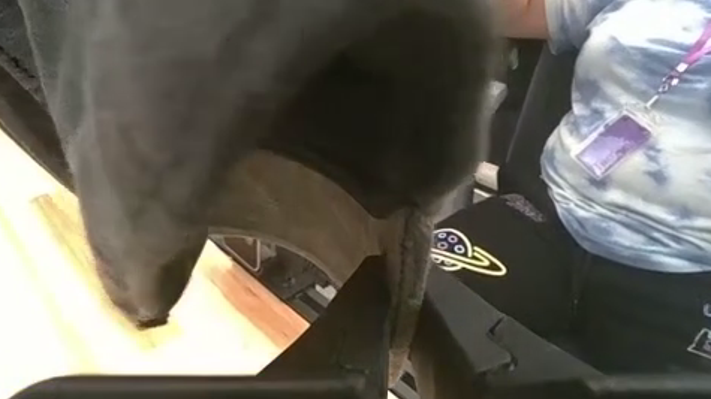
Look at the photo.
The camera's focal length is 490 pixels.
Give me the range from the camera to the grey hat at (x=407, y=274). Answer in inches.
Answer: 3.7
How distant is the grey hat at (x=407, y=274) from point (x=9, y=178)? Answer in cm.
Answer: 44.4
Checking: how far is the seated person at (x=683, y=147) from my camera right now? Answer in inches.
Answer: 24.1
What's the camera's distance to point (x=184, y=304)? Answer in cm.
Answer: 28.9
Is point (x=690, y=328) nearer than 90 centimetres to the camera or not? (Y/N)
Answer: Y
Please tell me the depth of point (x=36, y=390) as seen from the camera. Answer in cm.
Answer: 3.5
